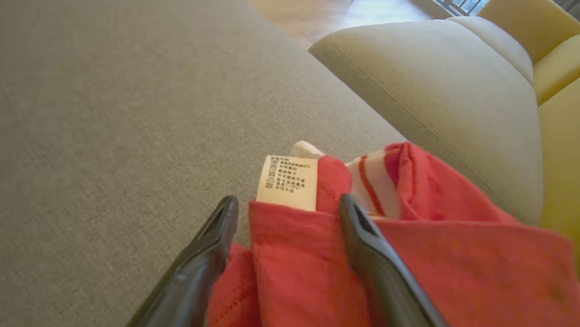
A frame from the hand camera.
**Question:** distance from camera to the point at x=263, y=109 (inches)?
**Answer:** 8.7 inches

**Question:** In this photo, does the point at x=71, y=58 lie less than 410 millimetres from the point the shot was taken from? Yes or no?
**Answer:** Yes

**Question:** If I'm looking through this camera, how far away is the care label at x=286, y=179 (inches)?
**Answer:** 4.5 inches

